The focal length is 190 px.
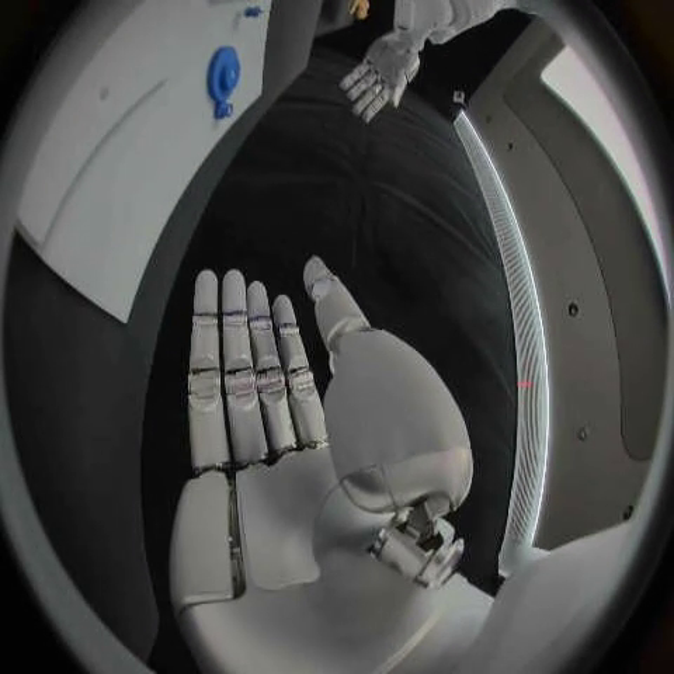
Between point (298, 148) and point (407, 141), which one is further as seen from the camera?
point (407, 141)

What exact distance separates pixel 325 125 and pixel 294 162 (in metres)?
0.432

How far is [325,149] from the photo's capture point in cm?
87.4

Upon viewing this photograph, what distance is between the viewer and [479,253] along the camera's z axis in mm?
1144

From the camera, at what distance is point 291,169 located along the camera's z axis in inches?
30.67

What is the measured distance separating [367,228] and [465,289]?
2.285 feet

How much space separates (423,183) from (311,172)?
839mm

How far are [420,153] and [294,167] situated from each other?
117.2cm

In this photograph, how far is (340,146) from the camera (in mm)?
916

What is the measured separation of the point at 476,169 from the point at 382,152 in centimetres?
170.0

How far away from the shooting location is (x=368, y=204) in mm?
870

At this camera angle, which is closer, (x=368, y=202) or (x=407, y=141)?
(x=368, y=202)

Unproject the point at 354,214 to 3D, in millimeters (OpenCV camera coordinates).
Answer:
(110, -468, 828)

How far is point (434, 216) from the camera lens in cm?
103.2

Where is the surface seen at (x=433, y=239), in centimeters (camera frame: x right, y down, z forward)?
(60.5, -46.1, 97.3)

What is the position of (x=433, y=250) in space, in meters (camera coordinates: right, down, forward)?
(0.583, -0.393, 0.950)

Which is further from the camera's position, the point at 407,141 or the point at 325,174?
the point at 407,141

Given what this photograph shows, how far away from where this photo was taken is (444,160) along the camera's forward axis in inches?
53.09

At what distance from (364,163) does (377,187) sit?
16.6cm

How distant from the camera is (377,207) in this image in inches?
34.80

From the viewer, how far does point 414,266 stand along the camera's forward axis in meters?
0.865
